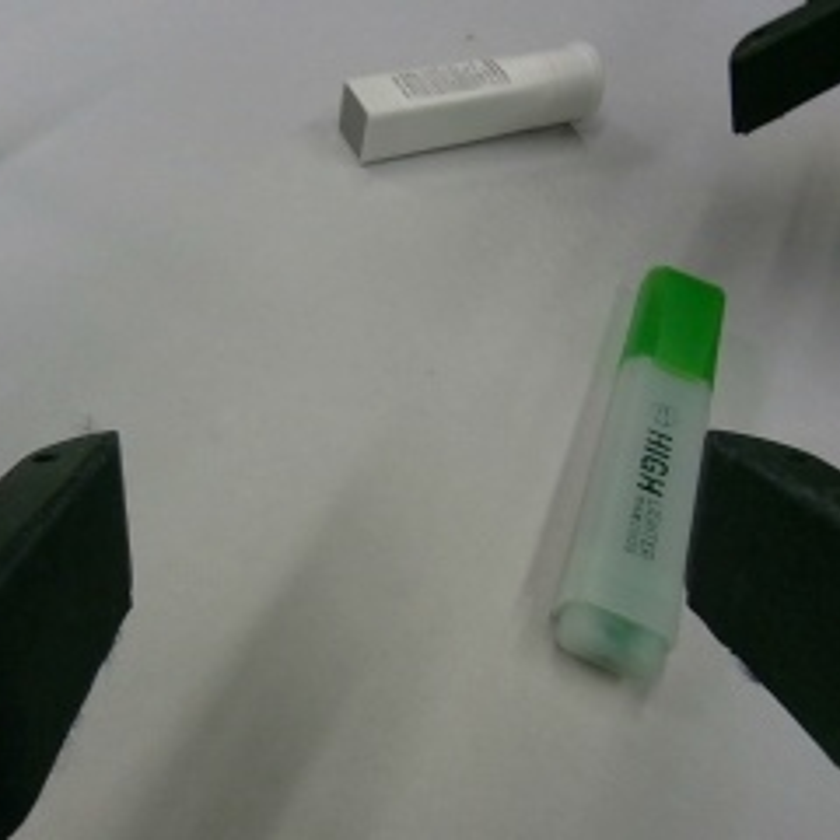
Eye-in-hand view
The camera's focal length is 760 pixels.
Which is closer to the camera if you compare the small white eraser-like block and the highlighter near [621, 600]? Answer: the highlighter
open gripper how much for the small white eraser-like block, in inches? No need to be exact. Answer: approximately 1 in
